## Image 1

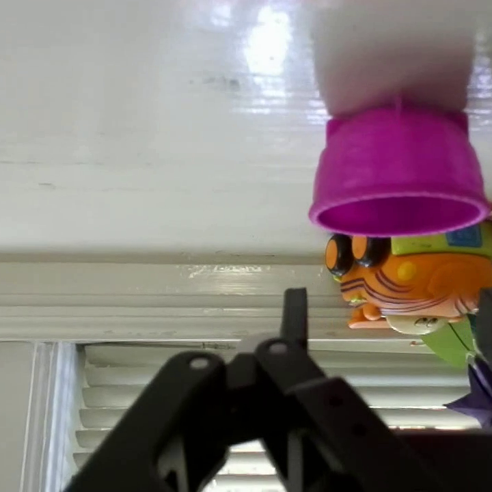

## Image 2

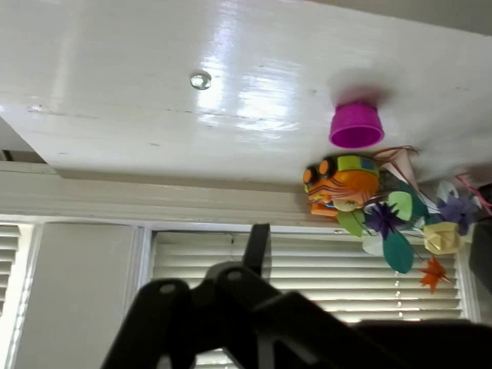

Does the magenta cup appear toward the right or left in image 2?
Right.
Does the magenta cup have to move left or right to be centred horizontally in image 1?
Left.
